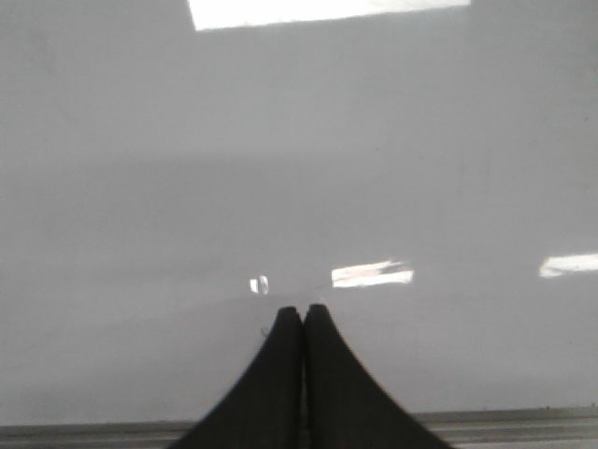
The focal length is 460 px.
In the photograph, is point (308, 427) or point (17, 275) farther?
point (17, 275)

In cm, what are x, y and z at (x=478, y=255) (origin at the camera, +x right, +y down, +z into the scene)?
(5.8, 1.4, 15.2)

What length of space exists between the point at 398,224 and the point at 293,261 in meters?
0.037

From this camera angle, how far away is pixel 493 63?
0.150 meters

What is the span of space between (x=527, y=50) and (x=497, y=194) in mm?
47

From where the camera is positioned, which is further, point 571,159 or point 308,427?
point 571,159

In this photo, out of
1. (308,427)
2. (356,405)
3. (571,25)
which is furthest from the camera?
(571,25)

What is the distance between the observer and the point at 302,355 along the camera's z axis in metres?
0.089

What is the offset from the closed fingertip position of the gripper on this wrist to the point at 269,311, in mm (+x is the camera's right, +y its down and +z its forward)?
(-12, 1, 36)

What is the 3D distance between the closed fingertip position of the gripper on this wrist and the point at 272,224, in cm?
4.5

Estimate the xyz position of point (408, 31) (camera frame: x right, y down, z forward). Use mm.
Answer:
(35, -60, 150)

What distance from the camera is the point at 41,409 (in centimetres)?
14.8

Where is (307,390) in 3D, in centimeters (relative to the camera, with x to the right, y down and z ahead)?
(0.1, 3.4, 8.9)

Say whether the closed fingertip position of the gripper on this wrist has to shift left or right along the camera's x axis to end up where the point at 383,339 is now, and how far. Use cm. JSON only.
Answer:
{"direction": "right", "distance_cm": 2.6}

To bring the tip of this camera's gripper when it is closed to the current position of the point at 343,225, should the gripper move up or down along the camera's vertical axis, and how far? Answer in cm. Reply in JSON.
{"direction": "up", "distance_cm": 2.8}

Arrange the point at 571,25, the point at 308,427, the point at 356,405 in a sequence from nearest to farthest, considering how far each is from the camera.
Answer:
1. the point at 356,405
2. the point at 308,427
3. the point at 571,25

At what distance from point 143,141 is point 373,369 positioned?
0.349 feet

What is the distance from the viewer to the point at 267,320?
15.3 cm

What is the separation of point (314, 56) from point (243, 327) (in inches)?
3.62

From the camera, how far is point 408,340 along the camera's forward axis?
0.499ft

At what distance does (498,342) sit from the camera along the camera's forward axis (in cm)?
15.2

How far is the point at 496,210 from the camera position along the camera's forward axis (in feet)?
0.495

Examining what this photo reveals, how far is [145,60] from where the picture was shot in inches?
5.89

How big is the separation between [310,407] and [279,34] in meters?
0.116

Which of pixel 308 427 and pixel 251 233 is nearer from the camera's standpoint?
pixel 308 427

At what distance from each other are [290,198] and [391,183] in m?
0.034

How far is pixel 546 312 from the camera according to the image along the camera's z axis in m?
0.153
